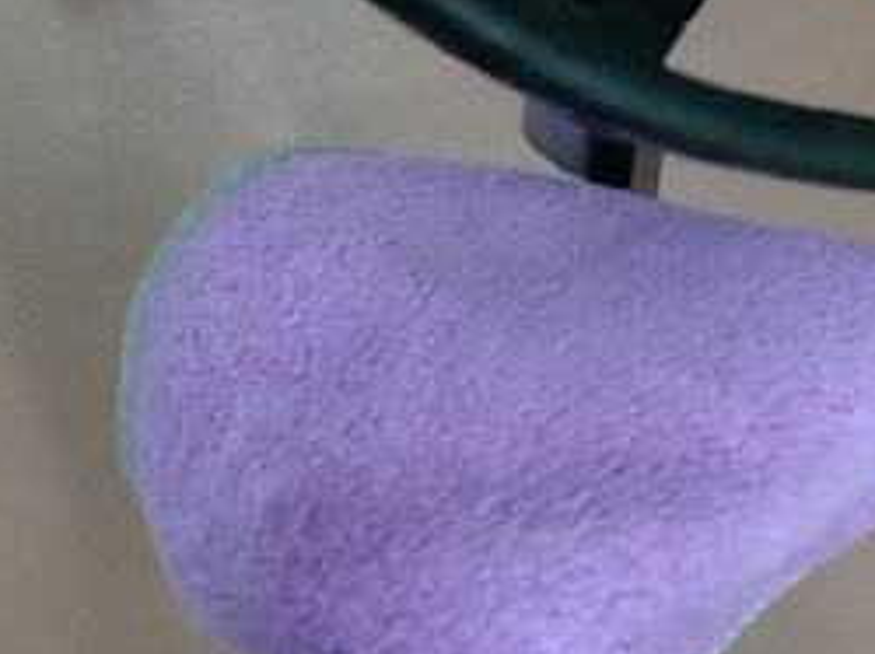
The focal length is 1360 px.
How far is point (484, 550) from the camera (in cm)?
12.3
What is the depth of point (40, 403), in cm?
50.3
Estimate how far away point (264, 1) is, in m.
0.566
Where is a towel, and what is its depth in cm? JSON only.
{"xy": [484, 442], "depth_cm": 13.1}
